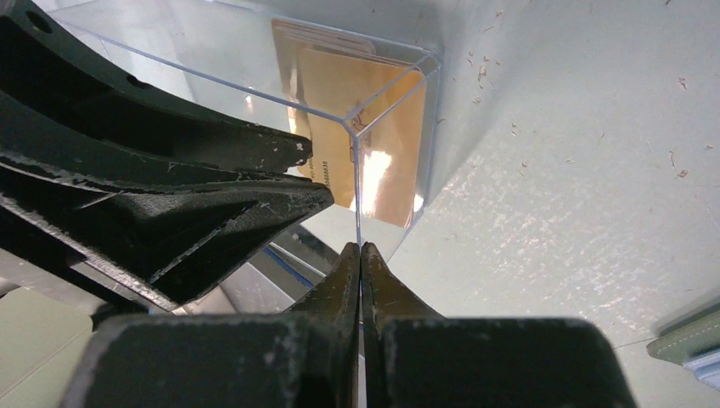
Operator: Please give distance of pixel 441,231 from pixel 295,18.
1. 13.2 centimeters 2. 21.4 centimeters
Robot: 1.
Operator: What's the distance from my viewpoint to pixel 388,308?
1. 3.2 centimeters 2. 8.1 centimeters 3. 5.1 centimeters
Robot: 2.
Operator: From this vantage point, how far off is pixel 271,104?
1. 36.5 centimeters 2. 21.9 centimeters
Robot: 2.
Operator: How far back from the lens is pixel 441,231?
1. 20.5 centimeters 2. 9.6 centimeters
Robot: 1.
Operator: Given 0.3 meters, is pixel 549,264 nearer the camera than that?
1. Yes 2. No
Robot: 1.
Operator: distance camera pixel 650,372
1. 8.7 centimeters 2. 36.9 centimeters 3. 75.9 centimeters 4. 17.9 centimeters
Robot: 4.
